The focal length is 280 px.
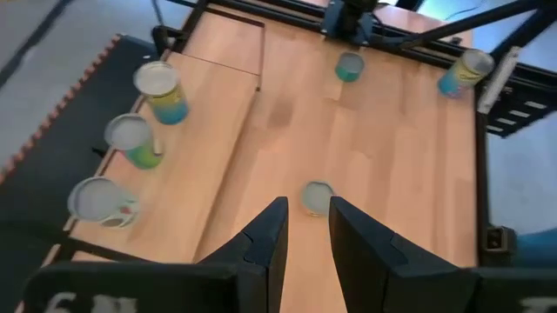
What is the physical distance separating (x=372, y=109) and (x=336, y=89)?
96mm

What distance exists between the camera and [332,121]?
0.631m

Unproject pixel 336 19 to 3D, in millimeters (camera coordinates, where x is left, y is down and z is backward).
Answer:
(-138, -349, -699)

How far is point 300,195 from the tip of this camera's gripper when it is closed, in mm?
451

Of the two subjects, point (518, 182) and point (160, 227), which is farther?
point (518, 182)

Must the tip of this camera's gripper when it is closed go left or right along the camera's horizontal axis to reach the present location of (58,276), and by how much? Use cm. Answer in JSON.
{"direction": "left", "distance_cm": 3.8}

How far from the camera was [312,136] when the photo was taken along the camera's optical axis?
61.1cm

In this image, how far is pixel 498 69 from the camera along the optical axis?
0.649 m

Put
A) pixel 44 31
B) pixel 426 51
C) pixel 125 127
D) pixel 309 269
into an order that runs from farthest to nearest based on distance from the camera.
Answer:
pixel 44 31, pixel 426 51, pixel 309 269, pixel 125 127

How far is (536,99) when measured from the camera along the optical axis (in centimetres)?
72.5

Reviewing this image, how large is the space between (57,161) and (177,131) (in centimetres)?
122.2

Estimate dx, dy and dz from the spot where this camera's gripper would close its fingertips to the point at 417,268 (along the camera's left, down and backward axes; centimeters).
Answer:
(-1.8, 0.3, 5.3)

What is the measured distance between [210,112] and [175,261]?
0.280 metres

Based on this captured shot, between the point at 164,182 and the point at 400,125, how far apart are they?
518 mm

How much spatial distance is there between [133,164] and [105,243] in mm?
135

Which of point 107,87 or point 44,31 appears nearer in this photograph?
point 107,87

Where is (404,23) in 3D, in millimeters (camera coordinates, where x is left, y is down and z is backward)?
(-338, -374, -766)

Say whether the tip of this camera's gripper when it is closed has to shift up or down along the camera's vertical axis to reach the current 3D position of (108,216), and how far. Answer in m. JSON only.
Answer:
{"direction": "down", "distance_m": 0.062}

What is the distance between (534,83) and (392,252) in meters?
0.923

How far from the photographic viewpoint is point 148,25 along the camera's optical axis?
5.934 ft

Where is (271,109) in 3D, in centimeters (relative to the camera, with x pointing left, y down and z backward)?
(2.2, -10.9, -62.5)

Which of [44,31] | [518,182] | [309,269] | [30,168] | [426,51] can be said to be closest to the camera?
[309,269]

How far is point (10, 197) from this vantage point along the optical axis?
50.35 inches

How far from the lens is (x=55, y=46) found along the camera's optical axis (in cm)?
166.3

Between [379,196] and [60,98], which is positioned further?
[60,98]

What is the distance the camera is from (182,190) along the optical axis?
493 millimetres

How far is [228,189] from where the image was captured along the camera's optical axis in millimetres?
547
